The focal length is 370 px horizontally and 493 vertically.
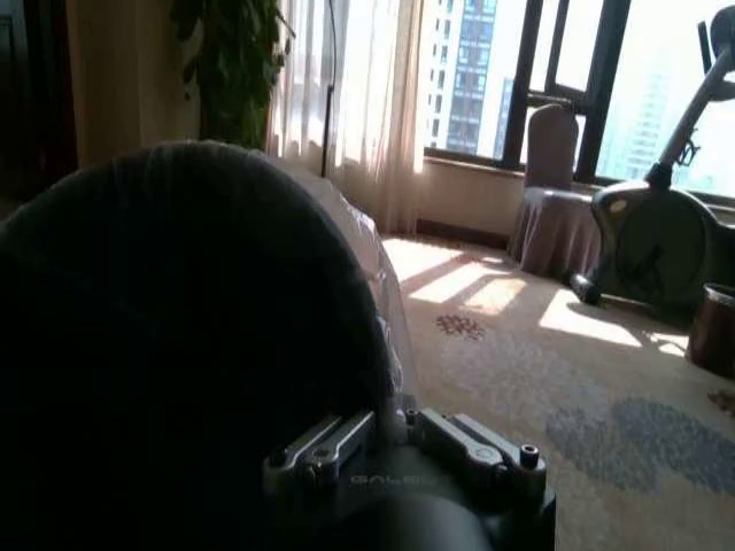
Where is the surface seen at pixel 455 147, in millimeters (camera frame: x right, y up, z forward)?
(744, 884, 3237)

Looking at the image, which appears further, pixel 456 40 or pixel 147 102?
pixel 456 40

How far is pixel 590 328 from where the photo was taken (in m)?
1.842

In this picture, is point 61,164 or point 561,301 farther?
point 61,164

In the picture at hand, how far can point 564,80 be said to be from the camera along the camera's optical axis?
297.4cm

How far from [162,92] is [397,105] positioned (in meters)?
1.702

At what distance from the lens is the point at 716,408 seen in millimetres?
1329

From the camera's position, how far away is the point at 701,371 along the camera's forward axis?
1.579 metres

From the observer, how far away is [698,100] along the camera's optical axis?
6.619 ft

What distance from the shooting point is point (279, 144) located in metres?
3.170

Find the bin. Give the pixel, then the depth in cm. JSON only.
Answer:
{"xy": [172, 346], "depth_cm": 20.8}

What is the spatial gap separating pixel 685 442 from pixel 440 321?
0.872 meters

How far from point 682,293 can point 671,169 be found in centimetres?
56.0

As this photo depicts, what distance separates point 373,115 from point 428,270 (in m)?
1.243

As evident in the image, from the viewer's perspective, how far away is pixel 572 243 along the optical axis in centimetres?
254.2

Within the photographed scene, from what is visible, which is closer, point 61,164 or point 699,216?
point 699,216

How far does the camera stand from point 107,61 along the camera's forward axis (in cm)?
231.0

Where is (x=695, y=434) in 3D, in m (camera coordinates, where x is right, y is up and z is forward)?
(1.031, -0.359, 1.169)
